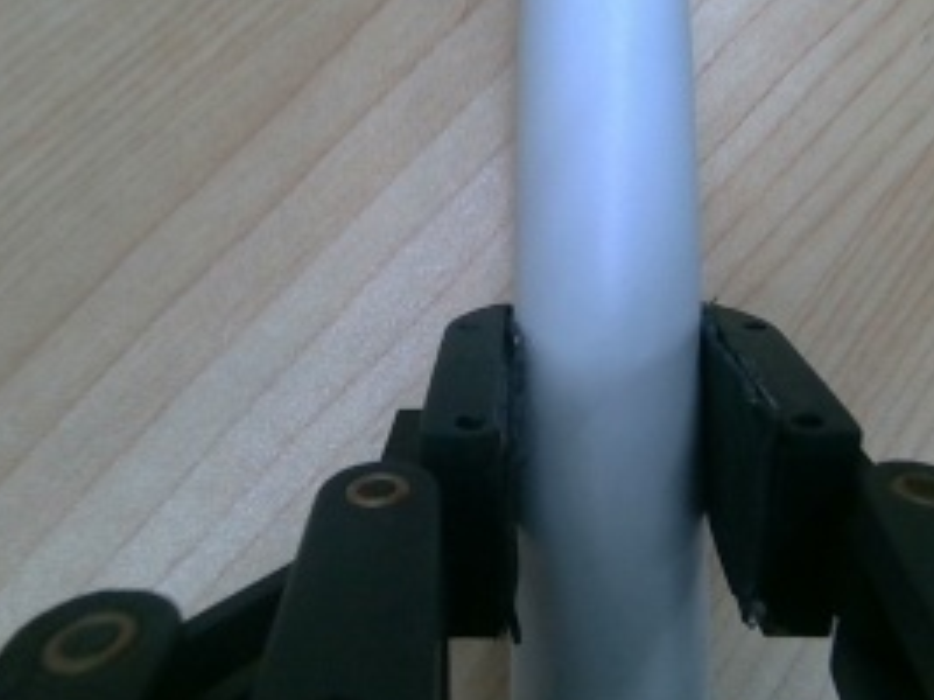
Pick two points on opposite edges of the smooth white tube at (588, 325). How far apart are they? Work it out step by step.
True size ≈ 2.1 cm
Edges: (522, 325), (694, 325)
Size in pixels = 694 − 522 = 172 px
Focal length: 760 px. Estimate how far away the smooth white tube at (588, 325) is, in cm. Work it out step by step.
Depth = focal length × true size ÷ size in pixels = 760 × 2.1 ÷ 172 = 9.3 cm
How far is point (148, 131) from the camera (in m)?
0.120
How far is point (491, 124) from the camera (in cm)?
12.3
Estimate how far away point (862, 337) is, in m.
0.121
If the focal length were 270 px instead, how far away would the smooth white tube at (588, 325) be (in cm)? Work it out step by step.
Depth = focal length × true size ÷ size in pixels = 270 × 2.1 ÷ 172 = 3.3 cm
